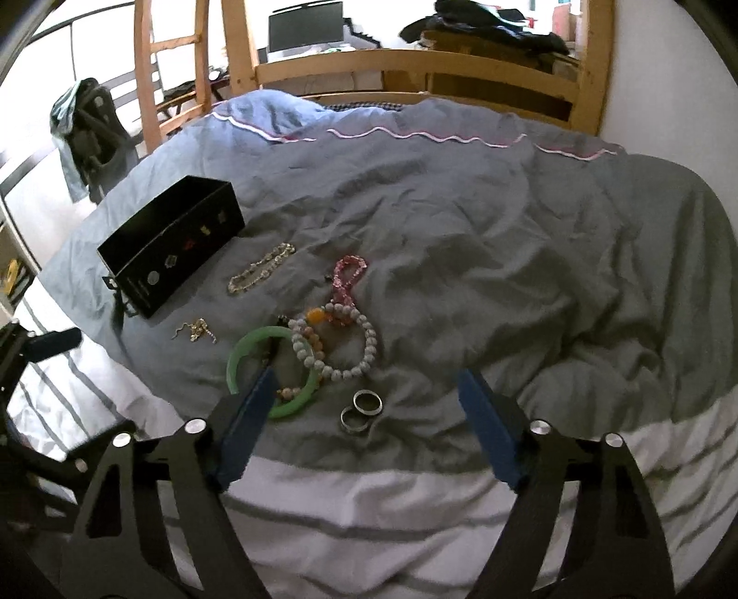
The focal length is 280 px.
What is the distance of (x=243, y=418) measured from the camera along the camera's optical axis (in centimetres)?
7.8

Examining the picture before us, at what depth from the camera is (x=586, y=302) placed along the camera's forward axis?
20.0 centimetres

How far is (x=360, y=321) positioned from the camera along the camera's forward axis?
22.6 centimetres

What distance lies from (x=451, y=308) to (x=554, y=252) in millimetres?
113

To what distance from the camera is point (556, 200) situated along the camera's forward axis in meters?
0.285

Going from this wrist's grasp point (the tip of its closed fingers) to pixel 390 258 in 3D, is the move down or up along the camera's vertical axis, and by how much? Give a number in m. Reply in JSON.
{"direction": "up", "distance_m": 0.072}

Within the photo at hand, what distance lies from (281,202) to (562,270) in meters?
0.316

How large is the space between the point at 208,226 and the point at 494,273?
0.304 m

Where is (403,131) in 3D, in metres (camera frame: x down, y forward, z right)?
(-0.303, 0.453, 0.062)

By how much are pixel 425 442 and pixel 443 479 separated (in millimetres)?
29

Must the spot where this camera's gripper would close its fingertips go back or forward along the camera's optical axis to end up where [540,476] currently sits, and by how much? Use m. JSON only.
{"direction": "back", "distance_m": 0.079}

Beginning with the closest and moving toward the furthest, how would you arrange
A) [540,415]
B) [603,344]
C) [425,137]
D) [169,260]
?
[540,415], [603,344], [169,260], [425,137]

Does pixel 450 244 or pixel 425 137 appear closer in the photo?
pixel 450 244

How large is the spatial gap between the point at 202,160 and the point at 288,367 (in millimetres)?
441

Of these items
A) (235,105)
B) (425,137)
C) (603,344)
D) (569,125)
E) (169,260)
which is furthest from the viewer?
(569,125)

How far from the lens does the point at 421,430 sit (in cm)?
17.2

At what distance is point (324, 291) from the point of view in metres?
0.252

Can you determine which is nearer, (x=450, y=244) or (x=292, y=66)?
(x=450, y=244)

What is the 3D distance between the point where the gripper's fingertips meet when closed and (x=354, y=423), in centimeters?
7.2

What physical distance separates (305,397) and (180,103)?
211.7 cm

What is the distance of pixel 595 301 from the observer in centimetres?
20.0

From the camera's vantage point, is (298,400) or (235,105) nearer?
(298,400)

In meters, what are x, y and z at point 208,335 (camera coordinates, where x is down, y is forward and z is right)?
(0.034, 0.225, -0.144)

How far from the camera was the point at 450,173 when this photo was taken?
1.132 feet

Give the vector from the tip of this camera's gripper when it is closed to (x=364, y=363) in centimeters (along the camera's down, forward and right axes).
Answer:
(1.1, 7.4, -0.5)

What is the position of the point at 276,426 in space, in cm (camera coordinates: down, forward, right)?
(9.1, 17.9, -6.5)

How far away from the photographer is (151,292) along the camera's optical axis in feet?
0.788
